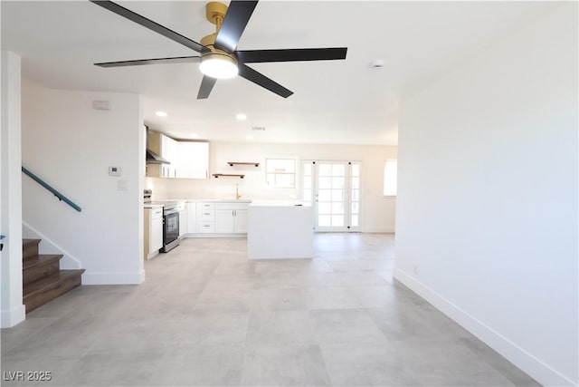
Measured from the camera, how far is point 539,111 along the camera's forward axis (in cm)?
170

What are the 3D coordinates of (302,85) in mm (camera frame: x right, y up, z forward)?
(144, 1178, 2803)

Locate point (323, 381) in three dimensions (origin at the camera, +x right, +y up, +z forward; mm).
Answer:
(223, -1232, 1685)

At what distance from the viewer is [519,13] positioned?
1.64 meters

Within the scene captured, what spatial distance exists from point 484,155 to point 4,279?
13.9ft

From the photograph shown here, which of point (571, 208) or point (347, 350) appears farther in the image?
point (347, 350)

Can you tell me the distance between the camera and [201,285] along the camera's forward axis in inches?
129

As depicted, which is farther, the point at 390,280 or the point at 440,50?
the point at 390,280

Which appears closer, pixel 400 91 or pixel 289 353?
pixel 289 353

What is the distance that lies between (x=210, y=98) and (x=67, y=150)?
1.85 m

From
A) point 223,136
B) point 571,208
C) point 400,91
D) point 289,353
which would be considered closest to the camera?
point 571,208

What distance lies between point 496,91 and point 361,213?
5.24m

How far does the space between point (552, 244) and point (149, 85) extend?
3797mm

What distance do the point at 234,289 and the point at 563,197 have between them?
10.0ft

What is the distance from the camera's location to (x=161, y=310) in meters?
2.60

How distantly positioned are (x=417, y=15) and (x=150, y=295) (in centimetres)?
360

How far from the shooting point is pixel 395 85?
2811 millimetres

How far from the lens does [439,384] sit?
65.1 inches

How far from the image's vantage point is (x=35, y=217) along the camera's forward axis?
10.2 feet

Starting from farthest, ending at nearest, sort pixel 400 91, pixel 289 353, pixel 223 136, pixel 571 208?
pixel 223 136
pixel 400 91
pixel 289 353
pixel 571 208

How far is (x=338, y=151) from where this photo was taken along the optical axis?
22.9 feet

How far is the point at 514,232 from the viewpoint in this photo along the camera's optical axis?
1871 mm

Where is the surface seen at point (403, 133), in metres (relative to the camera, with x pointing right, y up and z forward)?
(1.51, 0.79, 3.38)
